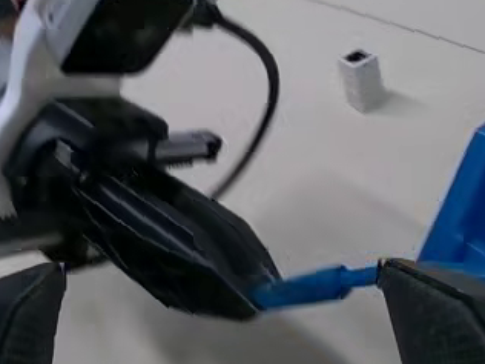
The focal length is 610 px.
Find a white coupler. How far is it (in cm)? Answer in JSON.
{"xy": [361, 80], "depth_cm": 37.4}
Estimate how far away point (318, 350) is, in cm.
27.0
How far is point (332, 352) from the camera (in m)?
0.27
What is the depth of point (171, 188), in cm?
20.5
